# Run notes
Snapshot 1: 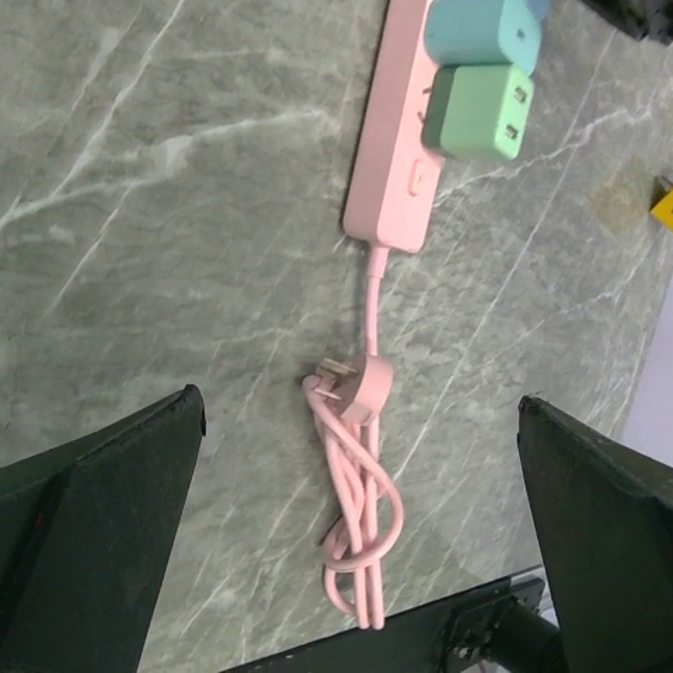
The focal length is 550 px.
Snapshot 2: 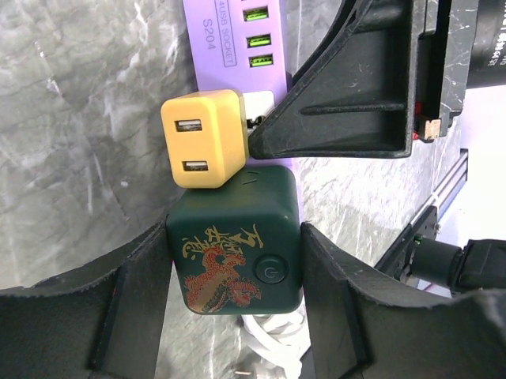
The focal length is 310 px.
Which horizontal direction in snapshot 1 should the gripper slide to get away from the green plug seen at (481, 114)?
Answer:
left
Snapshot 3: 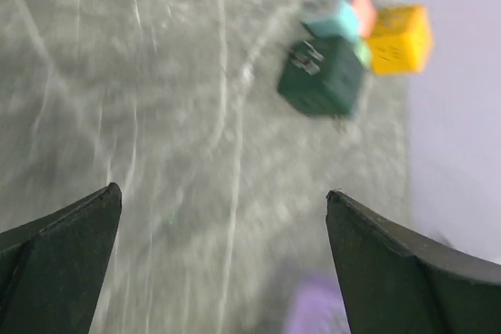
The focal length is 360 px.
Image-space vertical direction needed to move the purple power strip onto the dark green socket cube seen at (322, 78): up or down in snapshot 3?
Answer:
up
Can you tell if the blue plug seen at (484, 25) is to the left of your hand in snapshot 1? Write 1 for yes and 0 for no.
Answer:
0
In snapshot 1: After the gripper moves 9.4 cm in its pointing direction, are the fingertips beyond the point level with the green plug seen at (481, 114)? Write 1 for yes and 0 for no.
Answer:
0
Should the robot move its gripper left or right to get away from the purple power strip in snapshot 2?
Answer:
right
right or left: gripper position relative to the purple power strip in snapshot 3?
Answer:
left
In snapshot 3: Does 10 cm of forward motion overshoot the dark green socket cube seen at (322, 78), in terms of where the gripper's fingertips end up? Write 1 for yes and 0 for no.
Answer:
0
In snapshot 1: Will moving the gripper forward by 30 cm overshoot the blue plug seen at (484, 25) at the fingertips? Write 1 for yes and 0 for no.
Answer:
1
